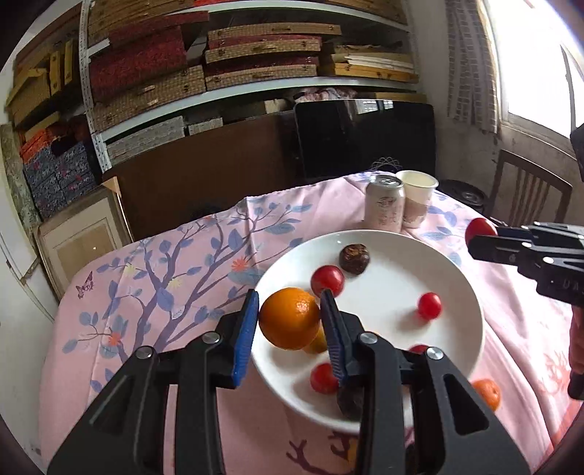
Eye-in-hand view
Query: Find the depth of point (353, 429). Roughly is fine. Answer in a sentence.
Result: From where the picture was taken, point (353, 429) is about 11 cm away.
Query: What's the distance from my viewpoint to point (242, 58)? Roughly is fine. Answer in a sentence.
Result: The range from the camera to point (242, 58) is 74 cm.
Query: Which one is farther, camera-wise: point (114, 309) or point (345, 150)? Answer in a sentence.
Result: Of point (114, 309) and point (345, 150), the one sitting further away is point (345, 150).
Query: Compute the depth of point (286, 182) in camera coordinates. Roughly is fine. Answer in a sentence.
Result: Along the camera's viewing axis, point (286, 182) is 106 cm out.
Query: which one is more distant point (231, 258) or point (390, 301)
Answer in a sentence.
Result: Of point (231, 258) and point (390, 301), the one with the larger depth is point (231, 258).
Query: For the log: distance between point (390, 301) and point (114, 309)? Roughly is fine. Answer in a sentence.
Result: distance from point (390, 301) to point (114, 309) is roughly 40 cm
